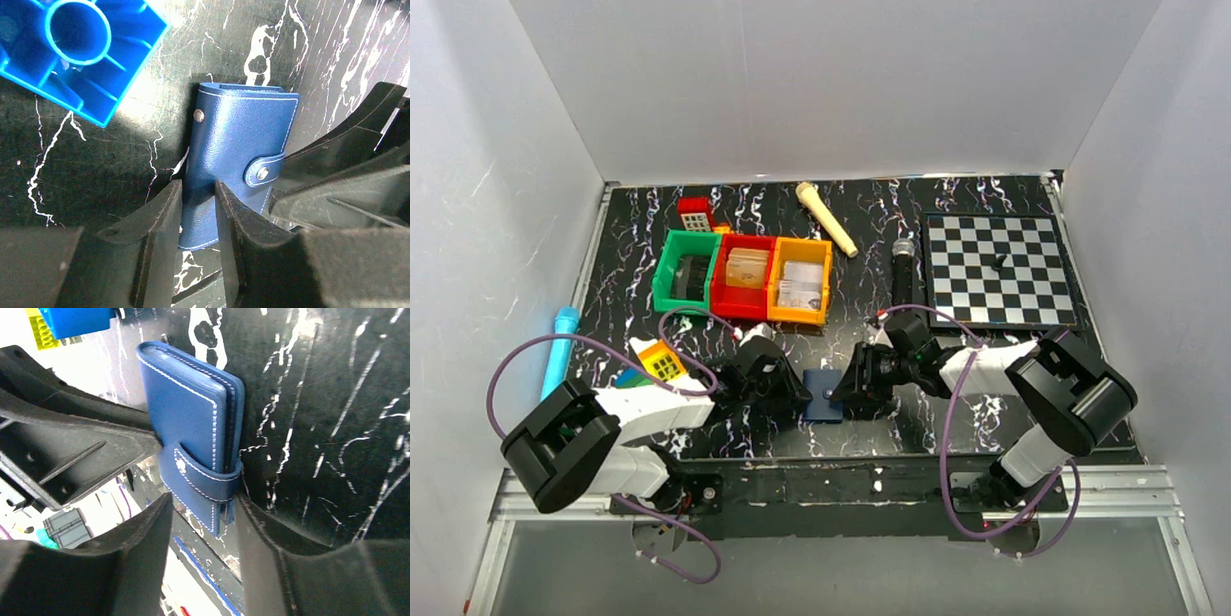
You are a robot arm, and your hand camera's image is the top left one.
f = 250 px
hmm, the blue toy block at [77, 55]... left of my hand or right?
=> Left.
